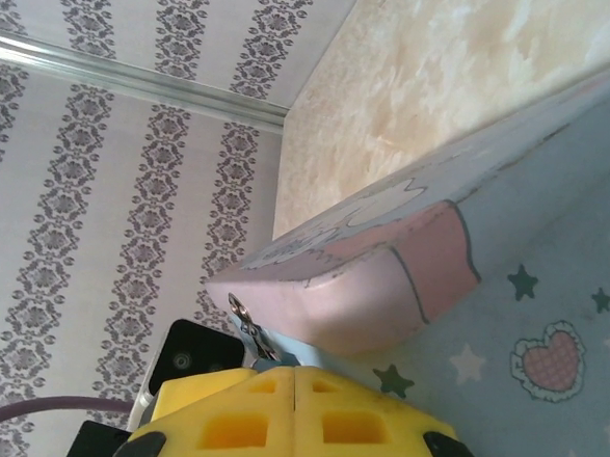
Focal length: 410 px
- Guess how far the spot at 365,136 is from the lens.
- 40.6 cm
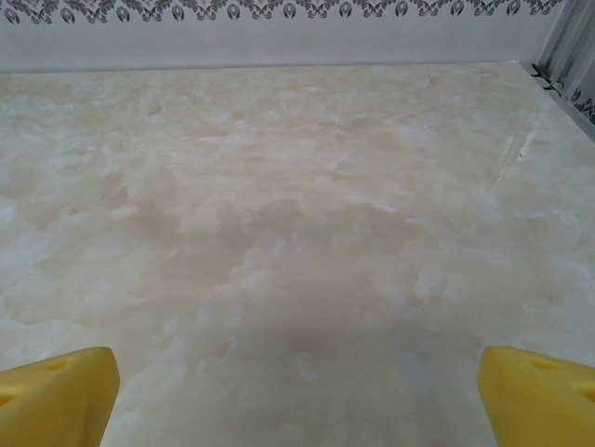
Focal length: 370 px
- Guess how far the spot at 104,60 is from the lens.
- 41.3 cm
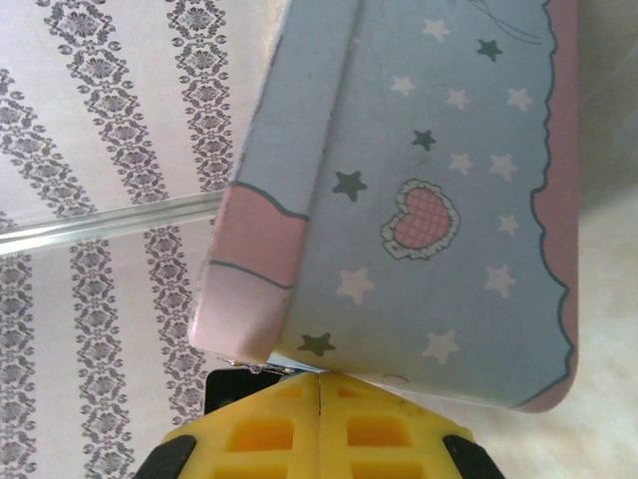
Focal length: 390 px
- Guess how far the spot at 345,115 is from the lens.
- 8.3 cm
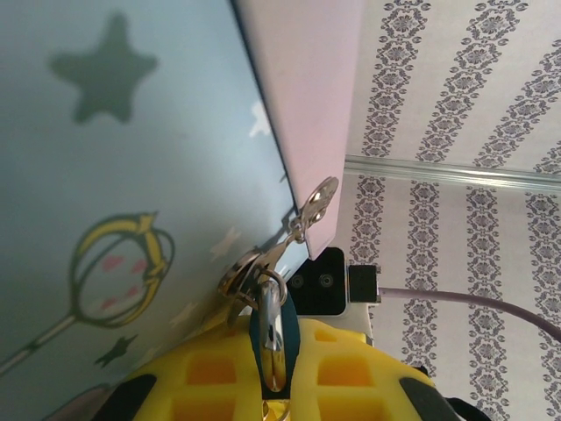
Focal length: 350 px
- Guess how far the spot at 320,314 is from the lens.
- 20.3 cm
